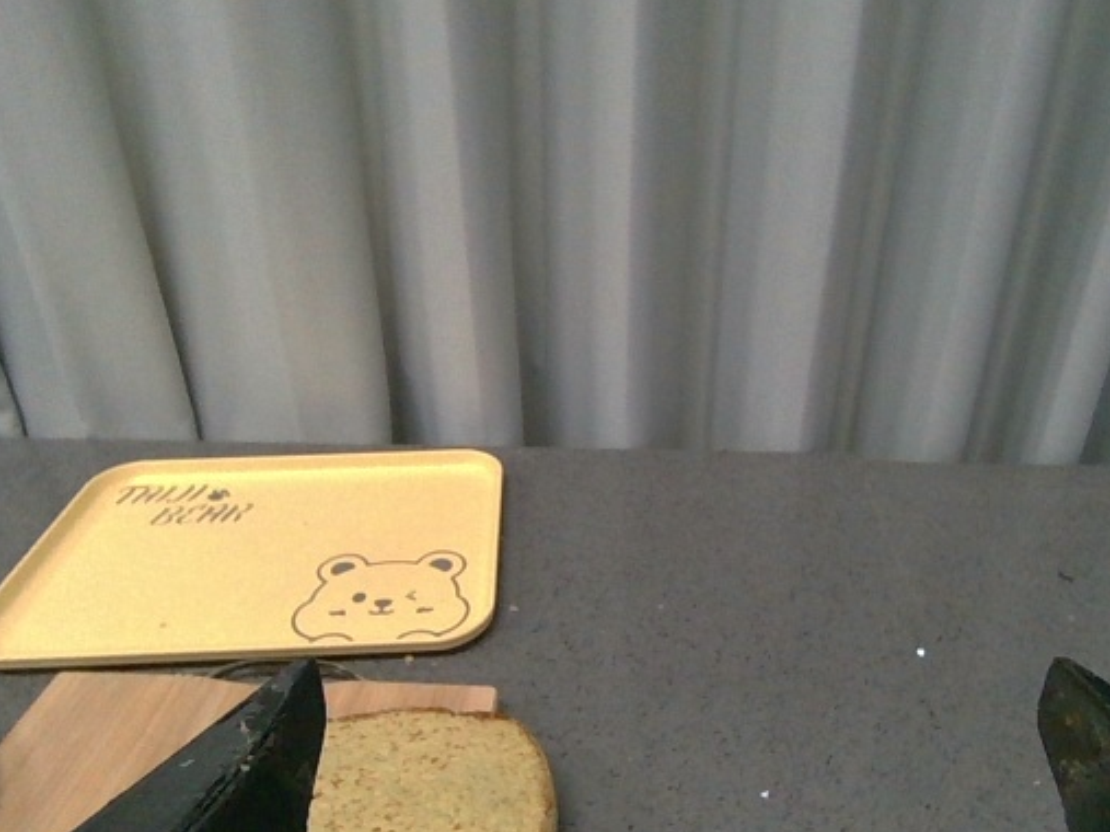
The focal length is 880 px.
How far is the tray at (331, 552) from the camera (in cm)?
56.4
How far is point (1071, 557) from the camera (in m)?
0.580
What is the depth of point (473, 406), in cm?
70.2
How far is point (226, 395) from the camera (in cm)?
71.1
